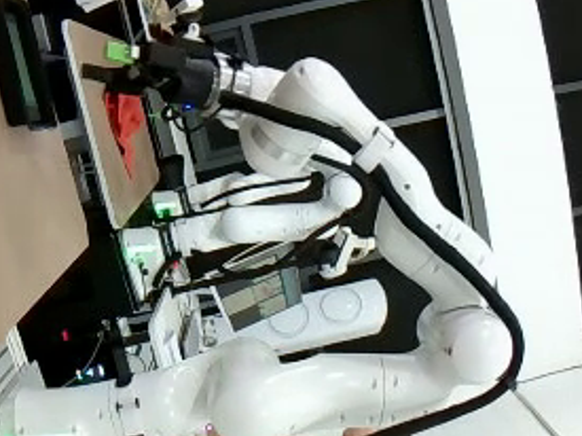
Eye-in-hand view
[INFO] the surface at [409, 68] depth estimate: 4.80 m.
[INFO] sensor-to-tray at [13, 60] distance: 0.89 m.
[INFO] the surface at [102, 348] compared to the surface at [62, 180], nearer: The surface at [62, 180].
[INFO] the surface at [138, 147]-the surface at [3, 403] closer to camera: The surface at [3, 403].
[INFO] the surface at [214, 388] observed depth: 1.01 m.
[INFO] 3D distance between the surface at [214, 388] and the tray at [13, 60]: 0.50 m.
